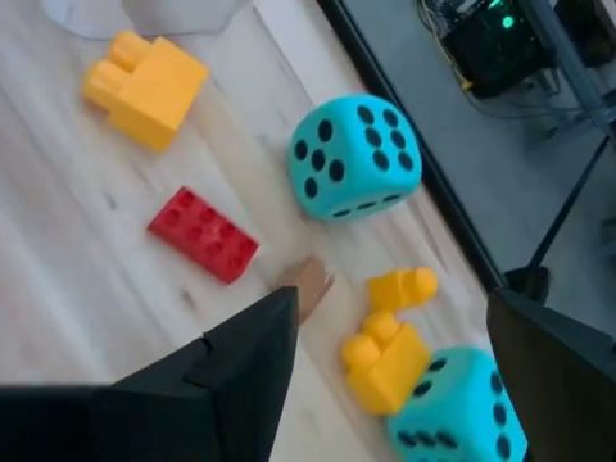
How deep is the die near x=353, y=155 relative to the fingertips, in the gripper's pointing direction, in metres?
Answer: Moving straight along its axis, the tool tip reaches the level of the die near x=353, y=155 after 0.206 m.
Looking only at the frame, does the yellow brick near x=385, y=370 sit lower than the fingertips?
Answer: Yes.
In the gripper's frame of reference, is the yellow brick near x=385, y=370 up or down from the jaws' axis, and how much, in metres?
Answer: The up/down offset of the yellow brick near x=385, y=370 from the tool axis, in gripper coordinates, is 0.151 m down.
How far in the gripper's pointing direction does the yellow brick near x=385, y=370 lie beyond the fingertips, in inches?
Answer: Only counting the approach direction, the yellow brick near x=385, y=370 is forward of the fingertip plane by 6.3 in.
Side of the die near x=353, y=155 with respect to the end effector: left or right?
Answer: To line up with the die near x=353, y=155, the gripper must shift left.
